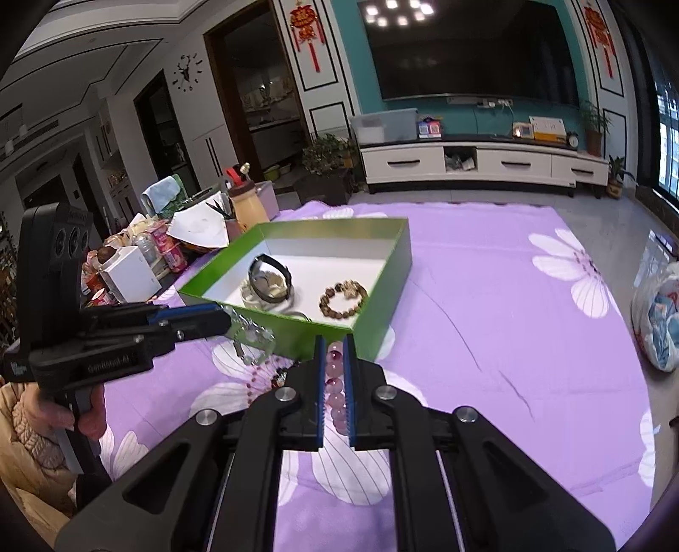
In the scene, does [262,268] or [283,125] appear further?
[283,125]

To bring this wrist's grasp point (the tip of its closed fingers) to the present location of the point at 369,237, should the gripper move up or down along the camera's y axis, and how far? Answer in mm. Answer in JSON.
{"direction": "up", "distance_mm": 94}

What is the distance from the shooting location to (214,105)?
83.71 inches

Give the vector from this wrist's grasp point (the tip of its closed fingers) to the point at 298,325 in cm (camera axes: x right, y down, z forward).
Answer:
(-3.3, 0.6, 9.6)

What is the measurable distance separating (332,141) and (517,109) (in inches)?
60.42

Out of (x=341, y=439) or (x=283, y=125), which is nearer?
(x=341, y=439)

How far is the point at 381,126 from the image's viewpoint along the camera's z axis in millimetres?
1619

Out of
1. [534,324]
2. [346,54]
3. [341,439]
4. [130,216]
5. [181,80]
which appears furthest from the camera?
[130,216]

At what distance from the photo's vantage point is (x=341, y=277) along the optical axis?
388mm

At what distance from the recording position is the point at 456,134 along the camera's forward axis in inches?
64.98

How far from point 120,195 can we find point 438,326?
14.951 feet

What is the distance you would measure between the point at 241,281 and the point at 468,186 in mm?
1787

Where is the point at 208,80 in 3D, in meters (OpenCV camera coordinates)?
(-1.349, -2.073, 1.933)

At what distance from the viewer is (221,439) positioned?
5.7cm

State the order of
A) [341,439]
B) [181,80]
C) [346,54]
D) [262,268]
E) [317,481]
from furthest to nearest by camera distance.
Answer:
1. [181,80]
2. [346,54]
3. [262,268]
4. [341,439]
5. [317,481]

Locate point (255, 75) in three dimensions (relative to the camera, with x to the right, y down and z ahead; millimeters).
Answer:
(-1333, -3328, 3236)

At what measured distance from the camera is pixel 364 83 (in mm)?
1662

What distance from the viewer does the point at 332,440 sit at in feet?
0.637

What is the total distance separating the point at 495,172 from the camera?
1477mm

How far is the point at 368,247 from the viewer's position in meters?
0.393

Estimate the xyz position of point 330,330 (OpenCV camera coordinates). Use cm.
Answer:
(-0.4, 4.4, 20.9)

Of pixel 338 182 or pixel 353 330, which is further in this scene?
pixel 338 182

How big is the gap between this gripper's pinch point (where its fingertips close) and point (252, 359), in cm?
8.7

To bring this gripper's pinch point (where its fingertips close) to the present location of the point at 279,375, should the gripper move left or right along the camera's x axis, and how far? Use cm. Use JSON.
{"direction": "left", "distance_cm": 6.1}

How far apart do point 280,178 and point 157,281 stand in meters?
3.066

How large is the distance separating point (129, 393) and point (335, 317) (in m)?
0.335
